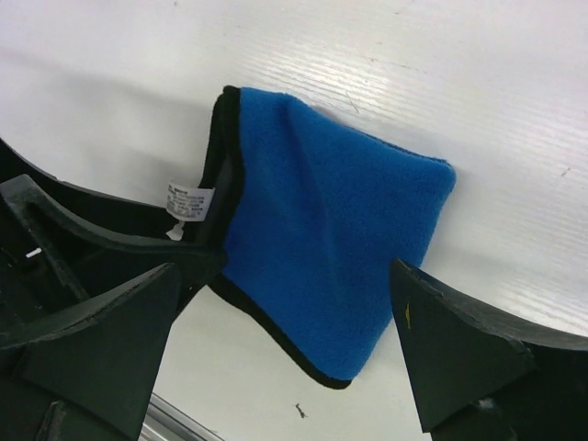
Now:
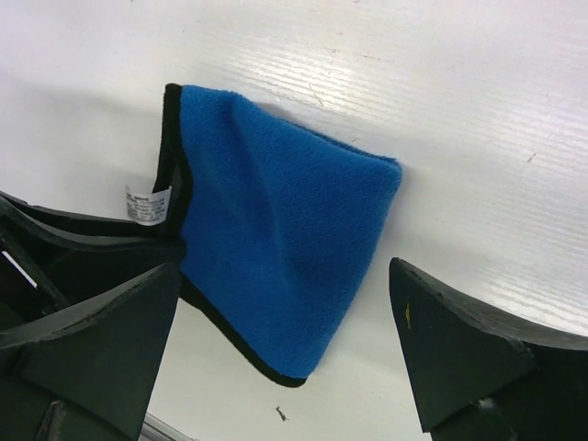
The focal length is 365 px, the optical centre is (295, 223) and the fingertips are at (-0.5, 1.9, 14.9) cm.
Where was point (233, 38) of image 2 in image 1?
[273, 43]
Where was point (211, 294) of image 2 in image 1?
[257, 296]
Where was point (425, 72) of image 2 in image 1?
[463, 83]
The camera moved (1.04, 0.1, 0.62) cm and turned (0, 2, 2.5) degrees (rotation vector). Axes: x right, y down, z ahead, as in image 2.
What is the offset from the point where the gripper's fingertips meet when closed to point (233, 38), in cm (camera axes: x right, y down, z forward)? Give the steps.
In image 1: (273, 43)
Lens distortion: small
With the camera's turn undone = (273, 43) rotated by (0, -2, -2.5) degrees = (252, 44)
Parallax in x = 252 − 233 = 19 px
Pixels from centre = 252 − 295 = -43 px
Depth = (focal length × move right − pixels from centre × move ahead) / parallax = (365 × 1.04 − (-43) × 0.62) / 19 = (379.6 − (-26.66)) / 19 = 406.26 / 19 = 21.4 cm
Right of the camera ≈ -3.7 cm
Down from the camera ≈ -11.0 cm
From the fingertips = (right, down, depth) − fingertips = (-3.7, -11.0, 21.4) − (-0.5, 1.9, 14.9) = (-3.2, -12.9, 6.5) cm
Between the fingers? no
